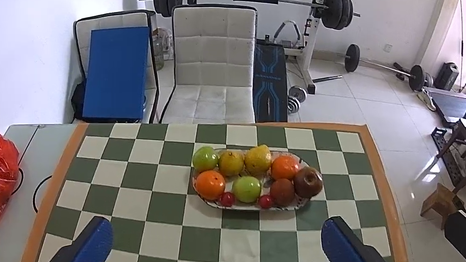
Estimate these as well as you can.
1. Please say whether the green apple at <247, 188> is too wide for gripper fingers that open to 5 centimetres. (yes/no)
yes
2. The oval plate at <235, 207> needs to end up where the green apple at <247, 188> is; how far left/right, up/down and forward/back should it go by the camera's axes? (in centimetres) Round it. Count left and down and forward as positive.
(-2, -4, -1)
